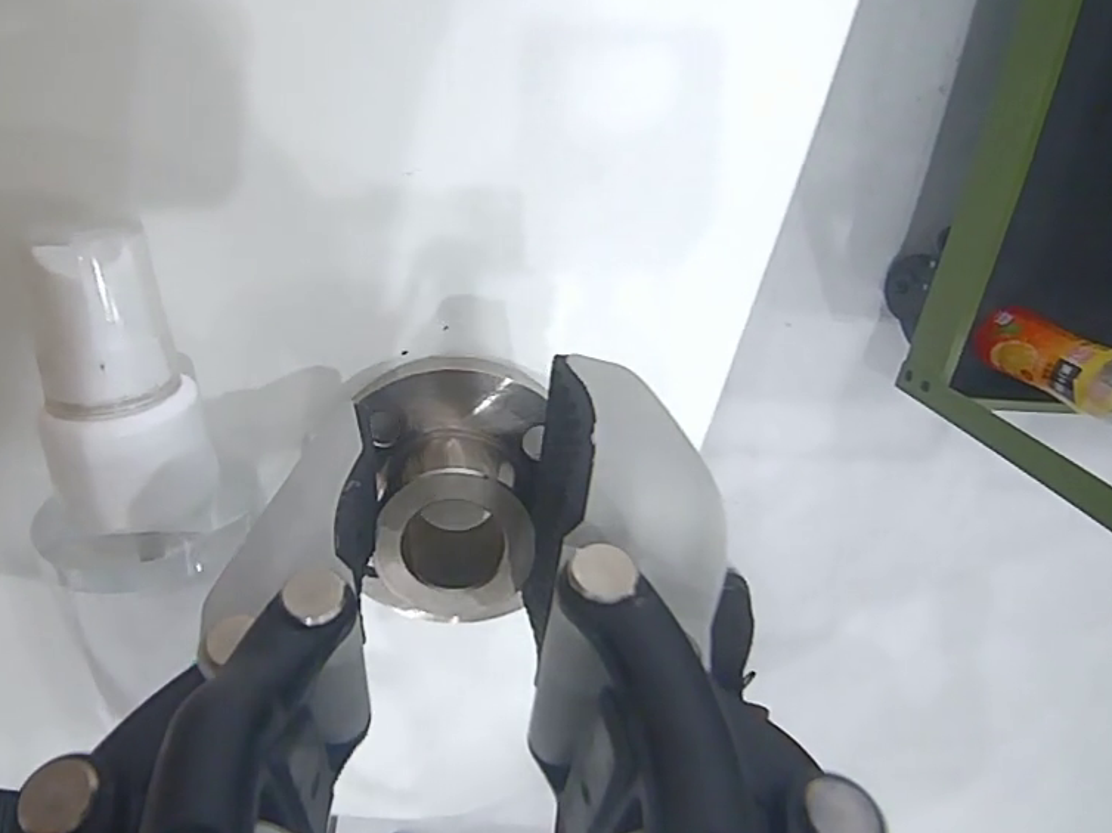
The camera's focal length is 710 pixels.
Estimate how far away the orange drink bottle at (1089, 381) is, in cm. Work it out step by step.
True size ≈ 6.3 cm
Edges: (1076, 412), (1104, 346)
Size in pixels = √((1104 − 1076)² + (412 − 346)²) = 72 px
Depth = focal length × true size ÷ size in pixels = 710 × 6.3 ÷ 72 = 62.1 cm
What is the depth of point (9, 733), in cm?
18.4
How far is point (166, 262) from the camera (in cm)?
13.0
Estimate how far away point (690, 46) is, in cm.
11.5
